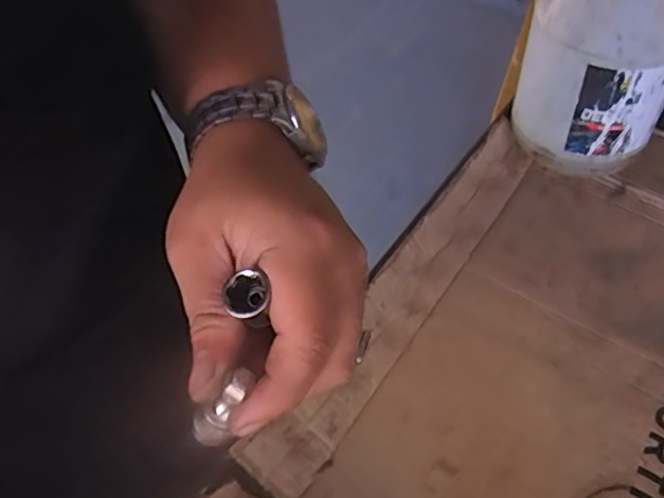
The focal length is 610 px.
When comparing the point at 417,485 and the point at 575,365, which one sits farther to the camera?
the point at 575,365

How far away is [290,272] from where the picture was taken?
22.9 centimetres

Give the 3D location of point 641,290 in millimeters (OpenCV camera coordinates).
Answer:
(280, 38, 519)

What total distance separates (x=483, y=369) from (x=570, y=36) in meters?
0.299

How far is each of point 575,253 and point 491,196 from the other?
0.109m

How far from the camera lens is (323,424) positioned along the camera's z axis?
468 mm

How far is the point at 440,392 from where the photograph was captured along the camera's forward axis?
0.483 metres

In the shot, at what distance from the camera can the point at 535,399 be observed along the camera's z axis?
47.5 centimetres

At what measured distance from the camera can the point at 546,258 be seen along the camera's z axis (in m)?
0.553

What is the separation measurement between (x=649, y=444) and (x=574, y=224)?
0.735 ft

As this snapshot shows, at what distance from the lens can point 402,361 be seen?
0.504m

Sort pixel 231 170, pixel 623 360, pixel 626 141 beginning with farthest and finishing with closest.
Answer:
pixel 626 141
pixel 623 360
pixel 231 170

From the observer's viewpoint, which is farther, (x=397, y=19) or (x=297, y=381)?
(x=397, y=19)

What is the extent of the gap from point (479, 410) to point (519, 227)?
196mm

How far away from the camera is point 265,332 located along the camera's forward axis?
0.242m

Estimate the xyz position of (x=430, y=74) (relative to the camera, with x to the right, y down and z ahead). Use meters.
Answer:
(0.383, -0.676, 2.334)

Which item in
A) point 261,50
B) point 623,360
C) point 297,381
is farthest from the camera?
point 623,360

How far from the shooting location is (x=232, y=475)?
0.432 meters

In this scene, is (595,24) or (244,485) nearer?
(244,485)

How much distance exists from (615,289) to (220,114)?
393 millimetres

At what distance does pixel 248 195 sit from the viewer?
0.251 m

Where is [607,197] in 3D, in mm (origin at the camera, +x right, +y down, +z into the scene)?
(288, -54, 605)

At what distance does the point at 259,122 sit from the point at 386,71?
2.205 metres
